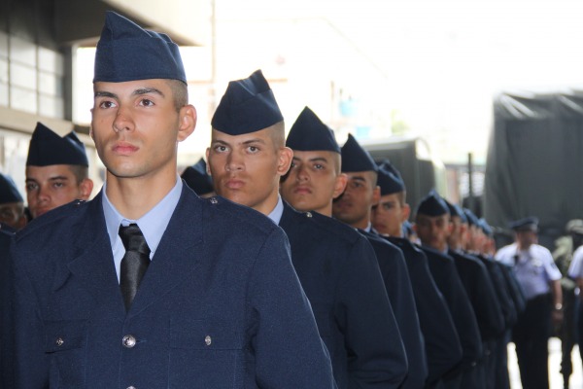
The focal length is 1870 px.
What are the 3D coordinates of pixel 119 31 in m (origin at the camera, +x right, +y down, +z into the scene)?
(-0.41, -0.39, 4.44)

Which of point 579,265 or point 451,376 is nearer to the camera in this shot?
point 451,376

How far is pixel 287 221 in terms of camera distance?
7.22 m

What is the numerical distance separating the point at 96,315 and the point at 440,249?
11643mm

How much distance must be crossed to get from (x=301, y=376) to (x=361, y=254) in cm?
275

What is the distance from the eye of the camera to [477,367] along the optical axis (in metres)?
15.7

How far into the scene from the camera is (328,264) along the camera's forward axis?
279 inches

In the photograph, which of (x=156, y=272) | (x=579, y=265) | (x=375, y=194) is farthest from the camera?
(x=579, y=265)

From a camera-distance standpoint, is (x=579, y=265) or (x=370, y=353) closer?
(x=370, y=353)

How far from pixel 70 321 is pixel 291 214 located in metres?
3.08

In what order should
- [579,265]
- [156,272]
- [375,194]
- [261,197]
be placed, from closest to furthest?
[156,272] < [261,197] < [375,194] < [579,265]

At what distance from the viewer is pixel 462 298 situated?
1293 cm

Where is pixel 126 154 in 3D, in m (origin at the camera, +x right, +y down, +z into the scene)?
(-0.38, -0.09, 4.30)

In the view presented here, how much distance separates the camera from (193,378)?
4168mm

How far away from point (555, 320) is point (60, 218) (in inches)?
760

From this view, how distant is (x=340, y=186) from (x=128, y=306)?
15.9ft

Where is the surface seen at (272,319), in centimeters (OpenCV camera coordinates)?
(-4, 29, 429)

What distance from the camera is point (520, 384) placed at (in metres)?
23.4

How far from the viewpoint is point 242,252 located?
4.35m

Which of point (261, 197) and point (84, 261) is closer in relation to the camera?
point (84, 261)

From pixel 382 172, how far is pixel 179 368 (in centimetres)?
957

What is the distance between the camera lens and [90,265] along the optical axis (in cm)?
431

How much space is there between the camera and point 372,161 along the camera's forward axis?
1135 cm
